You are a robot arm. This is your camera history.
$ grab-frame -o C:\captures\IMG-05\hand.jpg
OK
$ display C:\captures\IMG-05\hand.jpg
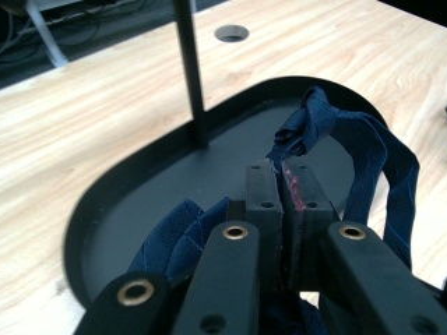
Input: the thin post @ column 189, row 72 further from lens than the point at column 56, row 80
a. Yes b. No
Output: b
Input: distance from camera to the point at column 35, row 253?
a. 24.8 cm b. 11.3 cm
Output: a
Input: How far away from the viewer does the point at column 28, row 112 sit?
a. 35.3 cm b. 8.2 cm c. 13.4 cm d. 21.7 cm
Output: a
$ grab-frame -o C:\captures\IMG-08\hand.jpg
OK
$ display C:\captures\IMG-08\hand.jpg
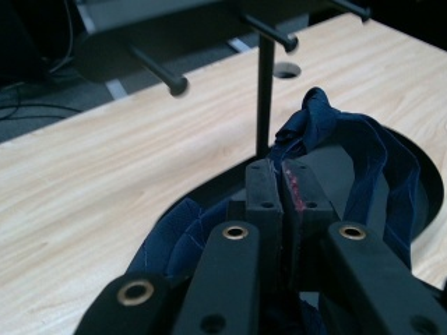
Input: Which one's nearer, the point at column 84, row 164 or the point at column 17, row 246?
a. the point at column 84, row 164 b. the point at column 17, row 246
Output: b
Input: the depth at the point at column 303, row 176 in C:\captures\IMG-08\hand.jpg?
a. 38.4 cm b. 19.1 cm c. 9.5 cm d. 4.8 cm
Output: c
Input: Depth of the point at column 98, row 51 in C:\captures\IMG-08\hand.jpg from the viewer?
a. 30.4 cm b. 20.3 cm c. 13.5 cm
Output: c
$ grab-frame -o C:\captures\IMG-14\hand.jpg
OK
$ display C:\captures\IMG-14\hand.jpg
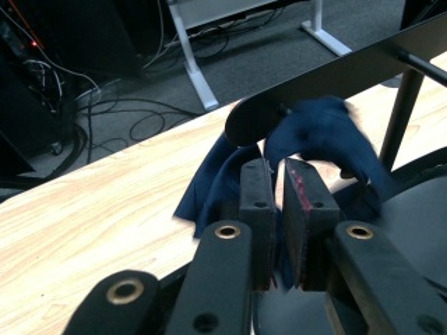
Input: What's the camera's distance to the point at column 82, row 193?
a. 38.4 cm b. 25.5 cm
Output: a
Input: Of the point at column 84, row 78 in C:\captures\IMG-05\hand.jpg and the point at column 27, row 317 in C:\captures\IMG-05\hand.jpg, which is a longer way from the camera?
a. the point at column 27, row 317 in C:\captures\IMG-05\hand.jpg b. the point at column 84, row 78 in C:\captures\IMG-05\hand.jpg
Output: b
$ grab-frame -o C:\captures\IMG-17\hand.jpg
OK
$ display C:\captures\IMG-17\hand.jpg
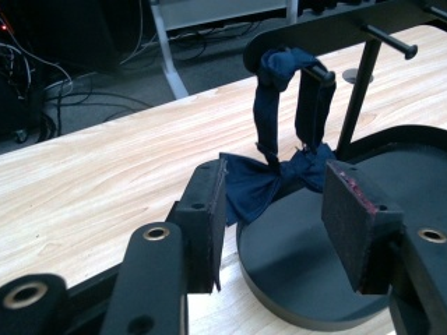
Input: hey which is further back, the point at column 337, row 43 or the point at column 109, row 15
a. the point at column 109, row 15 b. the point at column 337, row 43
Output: a
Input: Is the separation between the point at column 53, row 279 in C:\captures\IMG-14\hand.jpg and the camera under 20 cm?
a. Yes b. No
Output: b
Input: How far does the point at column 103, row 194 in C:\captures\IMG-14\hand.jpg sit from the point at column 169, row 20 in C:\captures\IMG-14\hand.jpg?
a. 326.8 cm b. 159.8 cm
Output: b
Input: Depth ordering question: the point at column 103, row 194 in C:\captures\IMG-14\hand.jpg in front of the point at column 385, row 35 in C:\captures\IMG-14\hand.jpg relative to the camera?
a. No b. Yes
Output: b
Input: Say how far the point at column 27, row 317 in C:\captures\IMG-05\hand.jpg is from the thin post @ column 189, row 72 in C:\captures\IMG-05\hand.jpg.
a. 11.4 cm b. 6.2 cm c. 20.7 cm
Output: c
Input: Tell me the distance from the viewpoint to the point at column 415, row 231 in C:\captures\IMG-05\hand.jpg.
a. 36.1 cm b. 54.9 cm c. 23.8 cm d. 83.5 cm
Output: c
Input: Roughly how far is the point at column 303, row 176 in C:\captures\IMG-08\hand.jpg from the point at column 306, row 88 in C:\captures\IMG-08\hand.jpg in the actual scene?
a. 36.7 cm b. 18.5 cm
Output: a
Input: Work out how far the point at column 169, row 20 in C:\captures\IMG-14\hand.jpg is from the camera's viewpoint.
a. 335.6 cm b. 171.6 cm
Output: b
